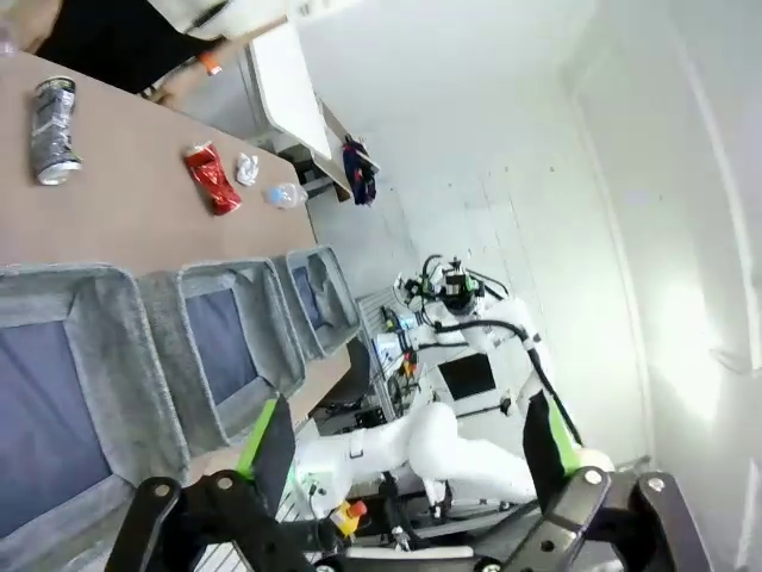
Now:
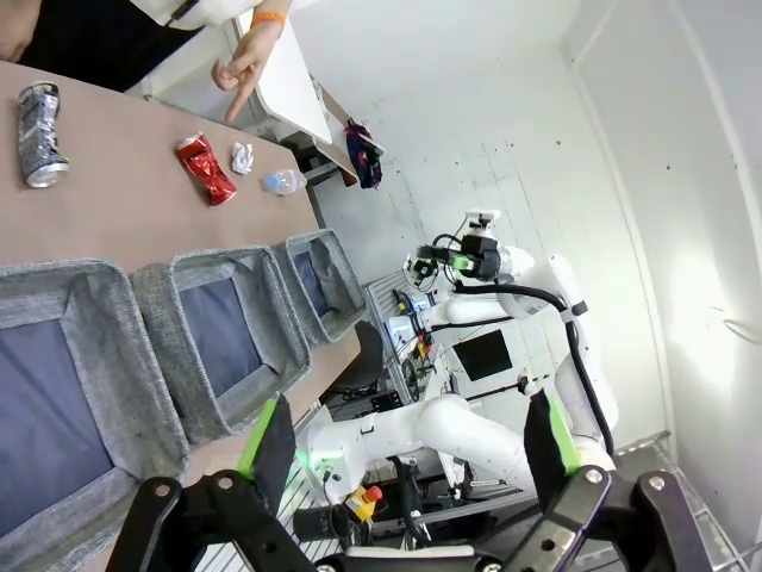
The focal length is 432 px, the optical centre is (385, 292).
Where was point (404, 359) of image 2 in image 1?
[390, 376]
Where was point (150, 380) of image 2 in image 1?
[154, 389]
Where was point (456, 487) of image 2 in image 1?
[437, 505]
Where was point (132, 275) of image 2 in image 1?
[138, 282]
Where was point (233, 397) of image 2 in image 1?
[231, 407]
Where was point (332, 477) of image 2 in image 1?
[318, 491]
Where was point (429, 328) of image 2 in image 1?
[416, 346]
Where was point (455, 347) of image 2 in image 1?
[440, 366]
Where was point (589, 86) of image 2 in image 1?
[587, 114]
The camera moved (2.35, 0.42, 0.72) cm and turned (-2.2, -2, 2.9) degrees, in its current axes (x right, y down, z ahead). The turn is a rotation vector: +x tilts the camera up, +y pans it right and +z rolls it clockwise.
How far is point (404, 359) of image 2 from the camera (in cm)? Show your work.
Same point in image 1: (390, 376)
Lens distortion: small
Without the rotation = (390, 376) rotated by (2.2, 2, -2.9) degrees = (409, 358)
Parallax in x = 409 - 404 = 5 px, too small to triangulate
Depth by eye ≈ 216.9 cm
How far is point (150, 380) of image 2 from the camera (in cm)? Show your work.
Same point in image 1: (154, 389)
Lens distortion: too large to triangulate
Depth by eye ≈ 36.4 cm
